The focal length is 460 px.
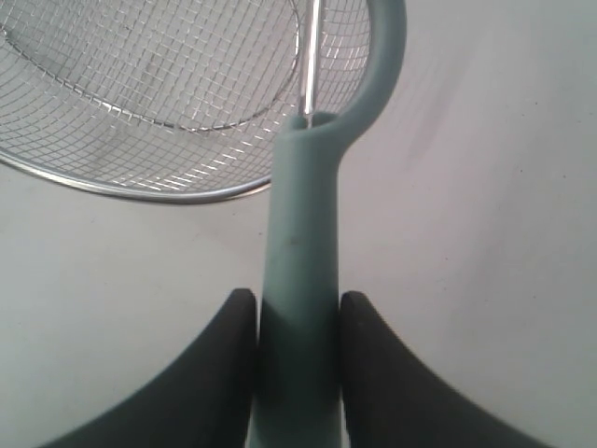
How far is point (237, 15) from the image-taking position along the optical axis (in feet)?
0.907

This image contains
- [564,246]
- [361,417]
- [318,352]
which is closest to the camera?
[361,417]

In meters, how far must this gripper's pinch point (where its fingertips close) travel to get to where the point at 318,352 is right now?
0.034

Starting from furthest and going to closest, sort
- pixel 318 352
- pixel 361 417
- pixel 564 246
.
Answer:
1. pixel 564 246
2. pixel 318 352
3. pixel 361 417

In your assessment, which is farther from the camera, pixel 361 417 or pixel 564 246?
pixel 564 246

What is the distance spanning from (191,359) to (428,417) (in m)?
0.040

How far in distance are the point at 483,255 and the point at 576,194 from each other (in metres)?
0.061

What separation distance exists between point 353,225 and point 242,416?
208mm

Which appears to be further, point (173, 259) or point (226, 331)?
point (173, 259)

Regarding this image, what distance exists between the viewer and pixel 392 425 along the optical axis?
63 millimetres

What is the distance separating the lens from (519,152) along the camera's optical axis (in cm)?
26.2

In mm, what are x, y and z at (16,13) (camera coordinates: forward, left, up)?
(290, 176, 119)

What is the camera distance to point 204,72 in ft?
0.914

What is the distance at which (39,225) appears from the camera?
0.288m

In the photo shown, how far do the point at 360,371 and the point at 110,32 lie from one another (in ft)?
0.901

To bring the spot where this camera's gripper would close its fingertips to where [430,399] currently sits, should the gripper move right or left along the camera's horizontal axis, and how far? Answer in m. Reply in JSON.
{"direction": "right", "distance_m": 0.018}

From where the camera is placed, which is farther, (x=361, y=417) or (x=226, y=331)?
(x=226, y=331)

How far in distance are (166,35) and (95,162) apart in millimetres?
89

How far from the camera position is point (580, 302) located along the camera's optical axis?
0.845ft

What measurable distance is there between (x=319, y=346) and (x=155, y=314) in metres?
0.216

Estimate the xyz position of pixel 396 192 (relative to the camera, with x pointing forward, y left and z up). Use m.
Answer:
(0.269, -0.058, 0.007)

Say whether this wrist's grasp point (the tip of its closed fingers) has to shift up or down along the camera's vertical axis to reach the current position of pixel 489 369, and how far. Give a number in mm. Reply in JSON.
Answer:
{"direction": "down", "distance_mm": 59}

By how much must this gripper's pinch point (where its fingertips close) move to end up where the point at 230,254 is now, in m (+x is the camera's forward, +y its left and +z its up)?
(0.157, 0.042, 0.004)

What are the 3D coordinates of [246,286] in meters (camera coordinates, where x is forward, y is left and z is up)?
(0.276, 0.031, -0.049)

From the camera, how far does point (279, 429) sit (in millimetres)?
63

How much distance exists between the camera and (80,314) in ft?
0.934

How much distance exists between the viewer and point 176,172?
280 mm
